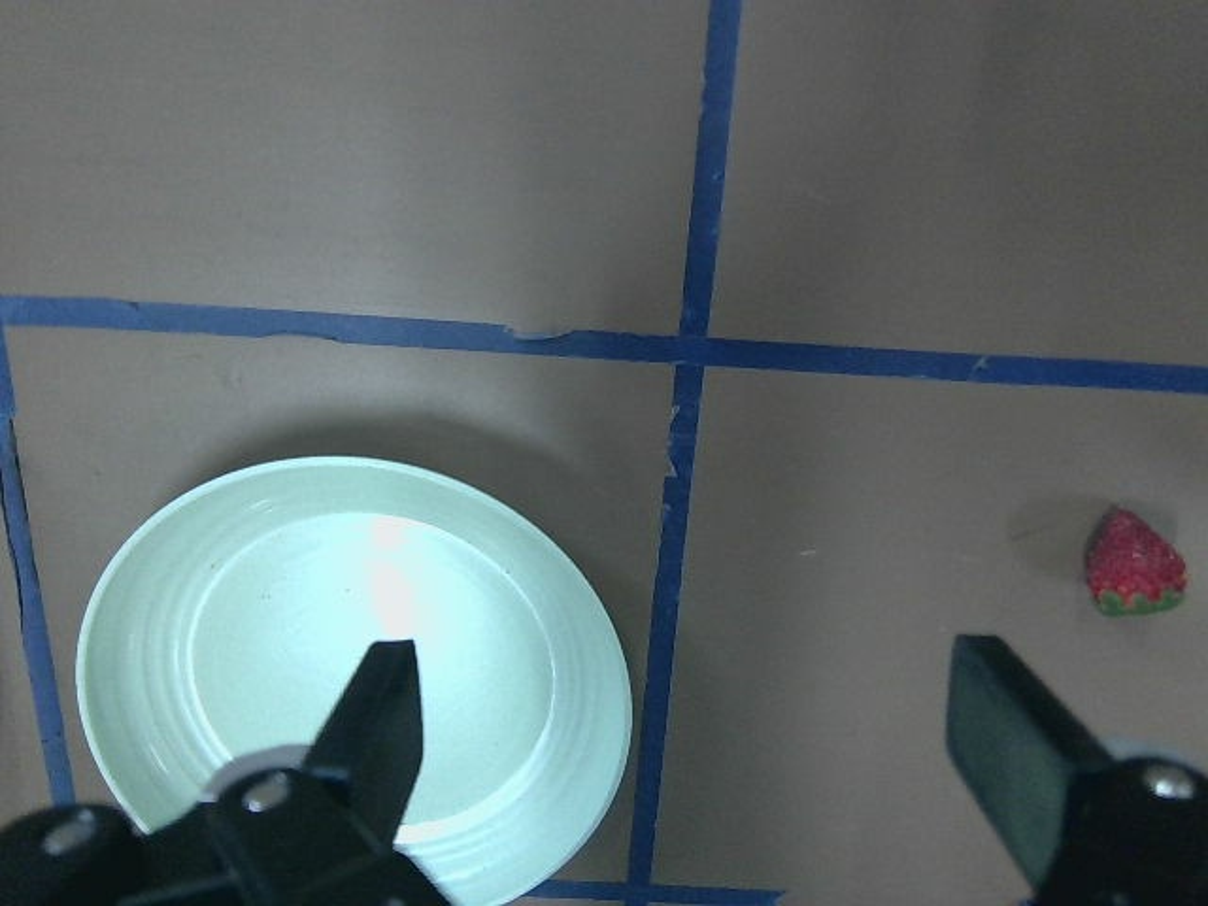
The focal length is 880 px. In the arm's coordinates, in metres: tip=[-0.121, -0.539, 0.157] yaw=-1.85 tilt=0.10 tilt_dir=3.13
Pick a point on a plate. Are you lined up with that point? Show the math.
Plate: at (236, 612)
Where the gripper would land: (650, 429)
Error right in the picture ≈ -0.151 m
Error up in the picture ≈ -0.065 m
Picture right, in the arm's axes = (cos(yaw), sin(yaw)) = (cos(-1.85), sin(-1.85)) = (-0.276, -0.961)
Picture up, in the arm's axes = (-sin(yaw), cos(yaw)) = (0.961, -0.276)
Move = error right * picture right + error up * picture up = -0.151 * (-0.276, -0.961) + (-0.065) * (0.961, -0.276) = (-0.021, 0.163) m
New position = tip + move = (-0.121, -0.539) + (-0.021, 0.163) = (-0.142, -0.376) m
Length of the move = sqrt((-0.021)^2 + 0.163^2) = 0.164 m
Lined up (within 0.02 m)? 0.164 >= 0.02, so no
